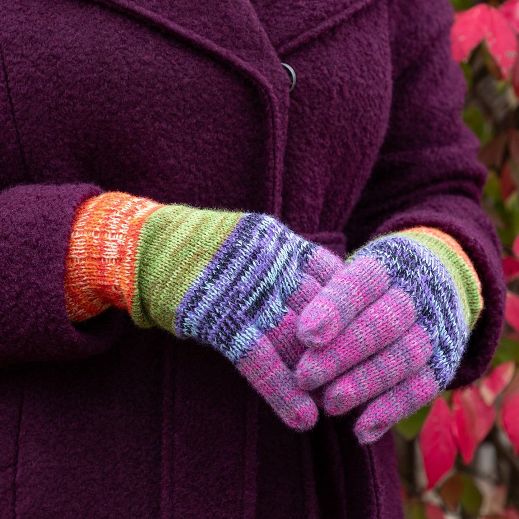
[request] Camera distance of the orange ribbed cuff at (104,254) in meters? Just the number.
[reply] 0.484
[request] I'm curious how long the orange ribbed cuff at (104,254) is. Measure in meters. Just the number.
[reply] 0.080
